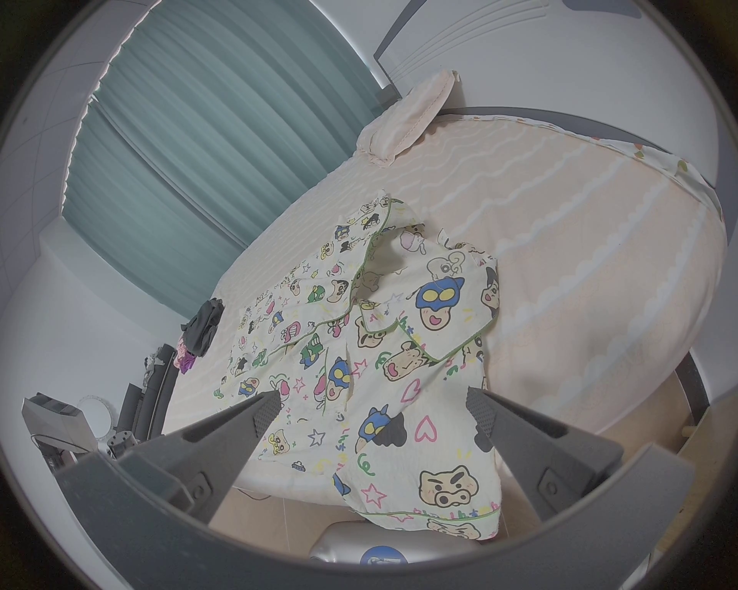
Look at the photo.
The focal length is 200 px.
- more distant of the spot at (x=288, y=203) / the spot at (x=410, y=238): spot at (x=288, y=203)
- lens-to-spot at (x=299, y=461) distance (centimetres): 19.2
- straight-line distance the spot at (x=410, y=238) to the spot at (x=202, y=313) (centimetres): 95.6
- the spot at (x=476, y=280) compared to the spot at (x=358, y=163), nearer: spot at (x=476, y=280)
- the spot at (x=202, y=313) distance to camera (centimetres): 73.8
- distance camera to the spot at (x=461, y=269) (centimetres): 19.9
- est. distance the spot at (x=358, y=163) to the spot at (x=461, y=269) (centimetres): 88.7
